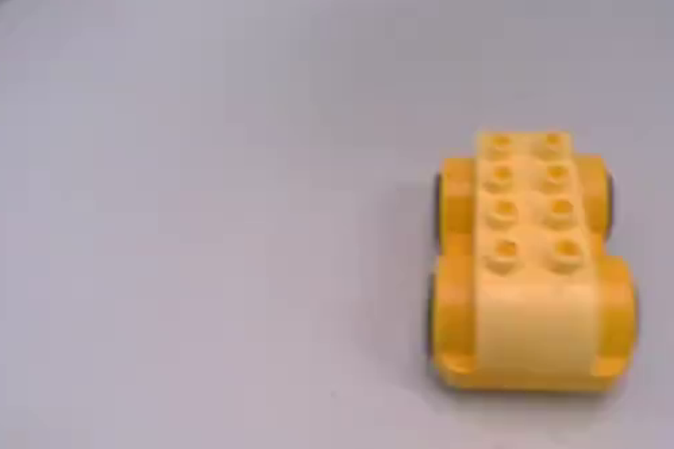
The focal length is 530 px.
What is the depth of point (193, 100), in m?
0.28
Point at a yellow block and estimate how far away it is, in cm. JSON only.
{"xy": [532, 302], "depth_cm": 13.7}
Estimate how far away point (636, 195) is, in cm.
21.3
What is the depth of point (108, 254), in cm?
21.6
